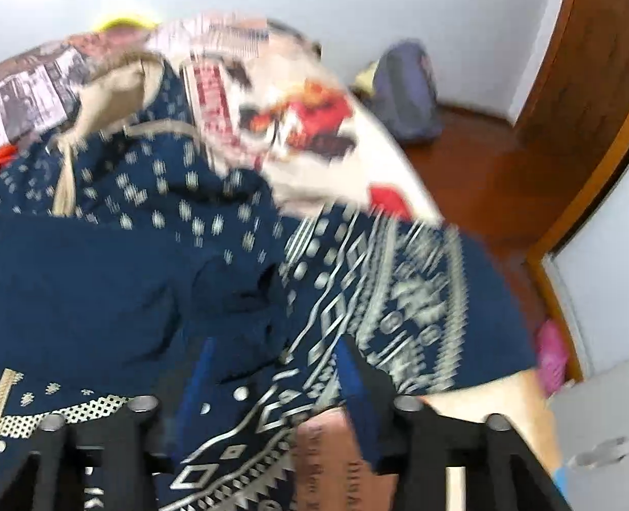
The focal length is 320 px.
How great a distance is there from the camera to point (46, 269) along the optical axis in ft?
0.588

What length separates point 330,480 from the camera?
0.507ft

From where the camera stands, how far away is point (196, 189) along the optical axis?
0.227 metres

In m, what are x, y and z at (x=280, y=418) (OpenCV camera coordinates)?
(-0.017, 0.091, 0.160)

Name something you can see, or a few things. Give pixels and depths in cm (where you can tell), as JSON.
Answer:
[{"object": "backpack", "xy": [407, 91], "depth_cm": 114.0}, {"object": "wooden door", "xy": [598, 80]}]

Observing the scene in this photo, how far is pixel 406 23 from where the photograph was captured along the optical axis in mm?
1100

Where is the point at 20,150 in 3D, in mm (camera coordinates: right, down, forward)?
(-452, -175, 313)

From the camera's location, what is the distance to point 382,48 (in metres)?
1.204

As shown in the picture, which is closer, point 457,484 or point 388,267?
point 457,484

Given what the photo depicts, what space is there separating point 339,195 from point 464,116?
1660 millimetres

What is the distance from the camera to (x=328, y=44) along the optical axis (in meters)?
1.161

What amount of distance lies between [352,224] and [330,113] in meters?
0.233

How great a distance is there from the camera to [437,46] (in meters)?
1.208

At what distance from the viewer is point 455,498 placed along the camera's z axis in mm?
142

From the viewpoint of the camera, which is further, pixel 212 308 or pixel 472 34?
pixel 472 34

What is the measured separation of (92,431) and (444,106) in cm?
187.8

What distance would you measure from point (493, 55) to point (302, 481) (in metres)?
1.903

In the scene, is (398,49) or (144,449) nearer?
(144,449)
